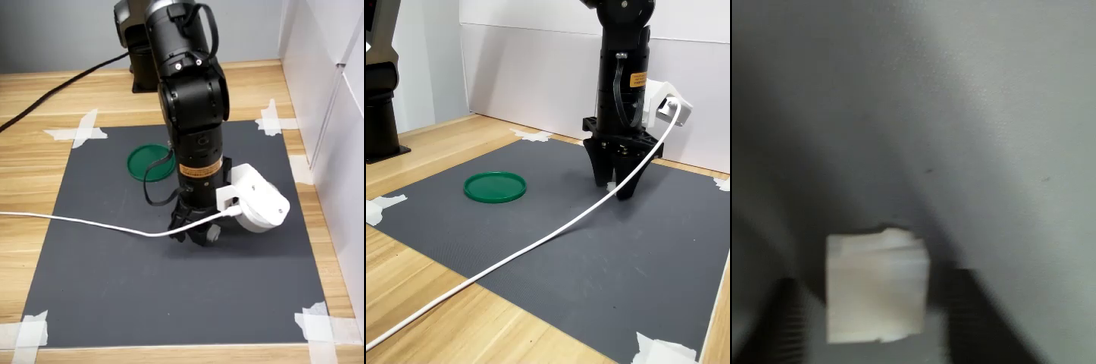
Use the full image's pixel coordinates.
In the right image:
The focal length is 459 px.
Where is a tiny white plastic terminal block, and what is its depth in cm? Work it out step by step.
Position in the image: (876, 286)
Edges: (825, 285), (928, 285)
Size in pixels = 928 - 825 = 103 px
Real size ≈ 2.5 cm
Distance = focal length * real size / size in pixels = 459 * 2.5 / 103 = 11.1 cm
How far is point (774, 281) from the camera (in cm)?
12.2
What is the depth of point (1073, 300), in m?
0.126
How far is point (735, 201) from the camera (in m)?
0.111
